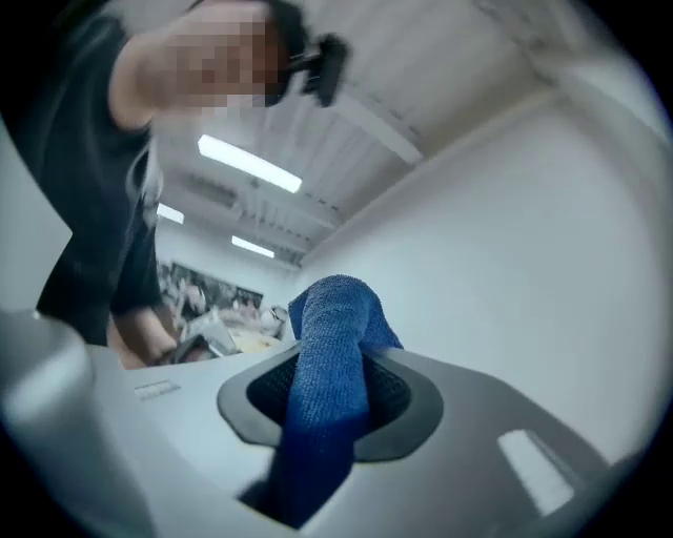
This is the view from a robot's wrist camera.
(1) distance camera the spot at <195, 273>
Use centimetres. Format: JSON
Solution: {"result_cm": 302.2}
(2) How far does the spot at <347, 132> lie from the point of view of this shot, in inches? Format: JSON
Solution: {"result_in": 53.2}
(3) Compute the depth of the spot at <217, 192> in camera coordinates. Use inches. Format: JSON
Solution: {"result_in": 93.1}
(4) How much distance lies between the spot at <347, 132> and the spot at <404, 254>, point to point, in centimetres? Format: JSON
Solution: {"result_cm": 137.0}
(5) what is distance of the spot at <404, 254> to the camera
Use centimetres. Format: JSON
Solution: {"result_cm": 108.9}
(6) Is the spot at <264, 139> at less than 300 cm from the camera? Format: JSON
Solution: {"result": true}
